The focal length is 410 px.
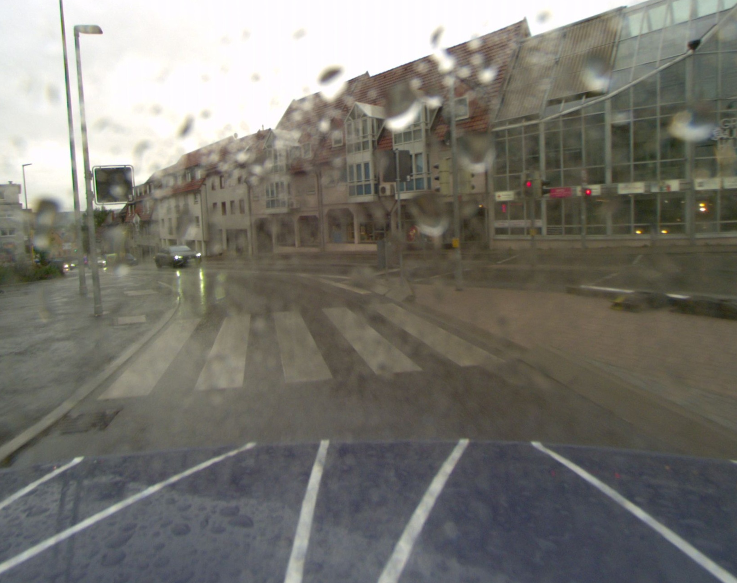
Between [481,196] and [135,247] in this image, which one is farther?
[135,247]

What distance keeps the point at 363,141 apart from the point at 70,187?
58.1 feet

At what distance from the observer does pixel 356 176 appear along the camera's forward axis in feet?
88.4

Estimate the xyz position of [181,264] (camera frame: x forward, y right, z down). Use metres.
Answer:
(25.62, -12.23, -1.69)

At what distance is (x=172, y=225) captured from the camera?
5245 centimetres

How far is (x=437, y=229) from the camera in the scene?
24505 mm

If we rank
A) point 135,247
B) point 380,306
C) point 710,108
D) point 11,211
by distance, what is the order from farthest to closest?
point 135,247, point 11,211, point 710,108, point 380,306

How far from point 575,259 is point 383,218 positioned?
18.2 meters

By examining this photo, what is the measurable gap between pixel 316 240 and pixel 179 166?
106 ft

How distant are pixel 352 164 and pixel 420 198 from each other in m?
5.91

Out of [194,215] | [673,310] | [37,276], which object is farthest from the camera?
[194,215]

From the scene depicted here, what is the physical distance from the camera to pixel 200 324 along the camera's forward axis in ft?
26.4

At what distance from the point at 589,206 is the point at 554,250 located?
2.51 m

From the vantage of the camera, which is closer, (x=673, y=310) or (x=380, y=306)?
(x=673, y=310)

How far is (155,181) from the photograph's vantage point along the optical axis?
56570 millimetres

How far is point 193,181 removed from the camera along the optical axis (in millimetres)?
46343

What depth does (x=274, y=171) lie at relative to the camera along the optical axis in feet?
107

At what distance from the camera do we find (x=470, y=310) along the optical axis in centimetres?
821

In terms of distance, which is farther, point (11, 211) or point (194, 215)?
point (11, 211)

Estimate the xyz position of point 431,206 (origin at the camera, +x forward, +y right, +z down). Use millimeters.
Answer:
(24434, 3593, -5063)

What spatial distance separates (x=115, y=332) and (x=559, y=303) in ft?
27.9

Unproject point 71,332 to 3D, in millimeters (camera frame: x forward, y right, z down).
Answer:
(7357, -5618, 781)

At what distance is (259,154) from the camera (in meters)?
35.6
